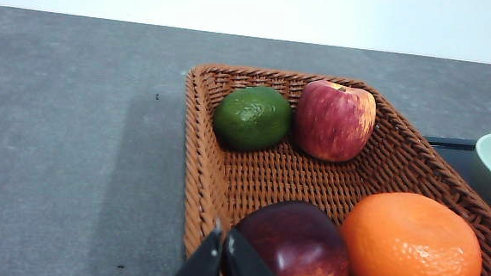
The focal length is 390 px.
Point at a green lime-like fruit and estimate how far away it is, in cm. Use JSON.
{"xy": [253, 116], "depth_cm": 33.5}
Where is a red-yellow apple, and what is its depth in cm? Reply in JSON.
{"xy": [335, 114], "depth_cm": 33.2}
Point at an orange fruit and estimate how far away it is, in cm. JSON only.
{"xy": [414, 251], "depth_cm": 20.8}
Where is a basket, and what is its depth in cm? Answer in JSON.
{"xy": [228, 183], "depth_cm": 32.3}
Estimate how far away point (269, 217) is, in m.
0.21
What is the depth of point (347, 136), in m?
0.34
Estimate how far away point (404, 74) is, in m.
0.67
